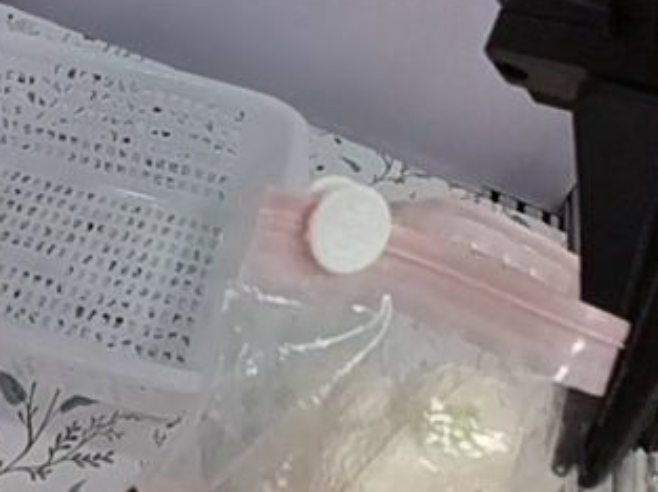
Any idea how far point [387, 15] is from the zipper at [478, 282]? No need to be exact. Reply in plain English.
My estimate is 23 in.
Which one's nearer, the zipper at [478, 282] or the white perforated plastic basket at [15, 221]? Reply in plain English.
The zipper sits closer.
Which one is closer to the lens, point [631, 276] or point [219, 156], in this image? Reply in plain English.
It looks like point [631, 276] is nearer.
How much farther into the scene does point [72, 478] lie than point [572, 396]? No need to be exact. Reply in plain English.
10 in, approximately.
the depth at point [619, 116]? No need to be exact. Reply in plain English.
About 5 in from the camera.
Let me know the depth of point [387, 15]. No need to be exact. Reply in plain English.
Somewhere near 26 in.
